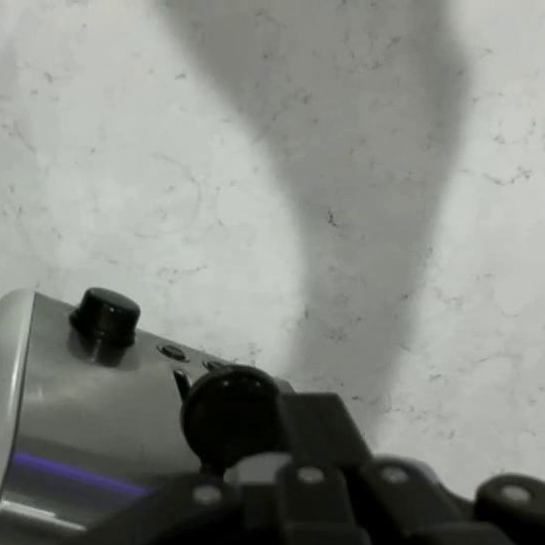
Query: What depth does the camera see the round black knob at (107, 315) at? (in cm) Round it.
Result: around 30 cm
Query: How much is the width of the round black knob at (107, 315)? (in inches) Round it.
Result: around 1 in
